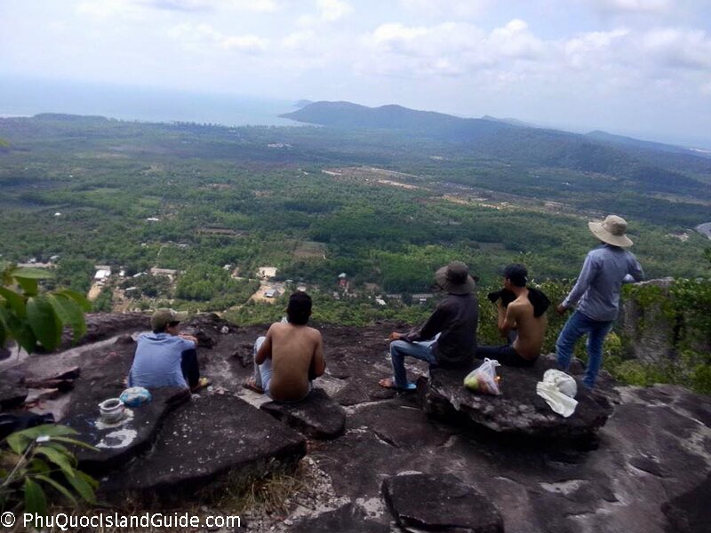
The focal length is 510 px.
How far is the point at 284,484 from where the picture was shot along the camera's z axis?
3619 mm

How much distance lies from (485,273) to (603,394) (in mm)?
33536

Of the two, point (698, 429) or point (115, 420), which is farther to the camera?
point (698, 429)

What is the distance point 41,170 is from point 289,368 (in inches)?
2900

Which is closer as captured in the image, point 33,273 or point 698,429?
point 33,273

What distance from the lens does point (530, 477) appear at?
164 inches

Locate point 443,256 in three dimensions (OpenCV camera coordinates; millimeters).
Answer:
(7687, -897, 44906)

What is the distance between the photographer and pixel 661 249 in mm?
51094

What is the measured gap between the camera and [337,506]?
11.8 feet

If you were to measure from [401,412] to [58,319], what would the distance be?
12.8 feet

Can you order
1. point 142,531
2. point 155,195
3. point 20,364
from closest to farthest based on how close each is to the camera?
point 142,531 → point 20,364 → point 155,195

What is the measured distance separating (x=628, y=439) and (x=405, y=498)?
266cm

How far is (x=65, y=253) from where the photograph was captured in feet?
121

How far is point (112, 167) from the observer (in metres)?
73.8

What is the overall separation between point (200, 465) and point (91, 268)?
34360mm

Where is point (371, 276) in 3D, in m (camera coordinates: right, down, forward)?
(1.24, 0.77, 38.59)

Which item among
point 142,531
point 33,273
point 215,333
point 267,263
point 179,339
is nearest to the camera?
point 33,273

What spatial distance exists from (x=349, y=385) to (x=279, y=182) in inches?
2969

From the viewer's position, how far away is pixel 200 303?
29.4 meters

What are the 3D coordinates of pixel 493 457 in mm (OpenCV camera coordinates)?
(1183, 1640, 4379)

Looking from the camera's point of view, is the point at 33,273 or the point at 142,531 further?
the point at 142,531

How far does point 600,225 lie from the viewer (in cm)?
545

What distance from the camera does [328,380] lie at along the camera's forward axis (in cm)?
605
